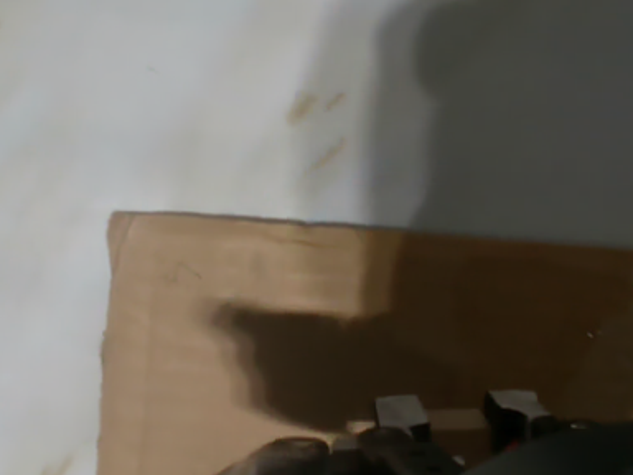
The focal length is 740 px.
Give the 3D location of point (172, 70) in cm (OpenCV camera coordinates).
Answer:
(-4.4, -5.1, 22.8)

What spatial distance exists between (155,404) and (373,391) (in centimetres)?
6.8

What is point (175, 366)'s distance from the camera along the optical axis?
23.2 centimetres

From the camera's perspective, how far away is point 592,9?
0.228 metres

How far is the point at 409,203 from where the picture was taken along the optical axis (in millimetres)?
232

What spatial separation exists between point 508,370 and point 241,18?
0.445 ft

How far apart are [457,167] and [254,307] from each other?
77 millimetres

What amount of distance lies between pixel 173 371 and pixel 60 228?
5.6 centimetres

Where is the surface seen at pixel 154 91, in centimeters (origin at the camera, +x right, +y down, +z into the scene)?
(-4.9, -4.4, 22.9)

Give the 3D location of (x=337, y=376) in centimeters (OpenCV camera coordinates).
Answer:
(0.6, 4.4, 23.3)

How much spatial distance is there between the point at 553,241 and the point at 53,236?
0.155 m

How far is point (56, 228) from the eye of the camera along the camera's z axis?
231 millimetres

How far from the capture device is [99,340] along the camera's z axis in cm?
23.4

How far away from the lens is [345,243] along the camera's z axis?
23.0cm

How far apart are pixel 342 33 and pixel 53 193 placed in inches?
3.97

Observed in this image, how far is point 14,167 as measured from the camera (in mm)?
230

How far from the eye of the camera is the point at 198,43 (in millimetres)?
228

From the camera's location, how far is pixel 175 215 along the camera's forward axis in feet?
0.754
